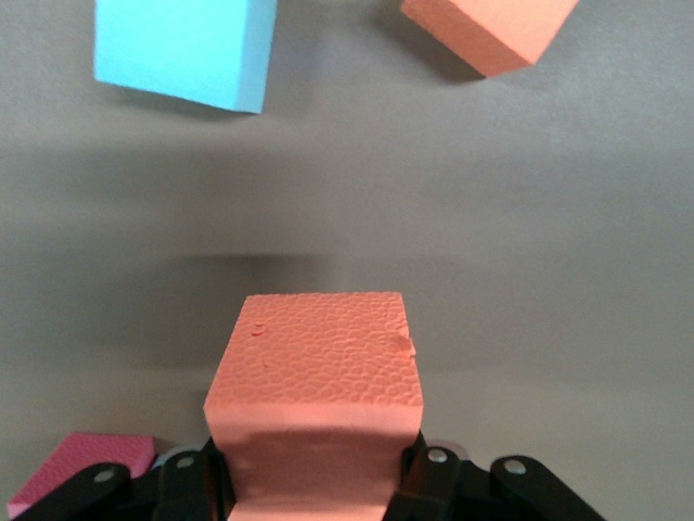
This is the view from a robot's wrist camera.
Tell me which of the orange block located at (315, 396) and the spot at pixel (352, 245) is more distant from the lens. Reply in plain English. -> Checking the orange block located at (315, 396) against the spot at pixel (352, 245), the farther from the camera turns out to be the spot at pixel (352, 245).
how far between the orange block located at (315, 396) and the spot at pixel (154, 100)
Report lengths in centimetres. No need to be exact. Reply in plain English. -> Measured in 3D, the distance from the orange block located at (315, 396) to the spot at pixel (154, 100) is 20 cm.
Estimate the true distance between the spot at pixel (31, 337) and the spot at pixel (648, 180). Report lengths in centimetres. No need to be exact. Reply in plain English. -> The vector from the spot at pixel (31, 337) to the spot at pixel (648, 180) has a length of 40 cm.
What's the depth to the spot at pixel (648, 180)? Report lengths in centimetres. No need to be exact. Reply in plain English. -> From the lens, the spot at pixel (648, 180) is about 24 cm away.
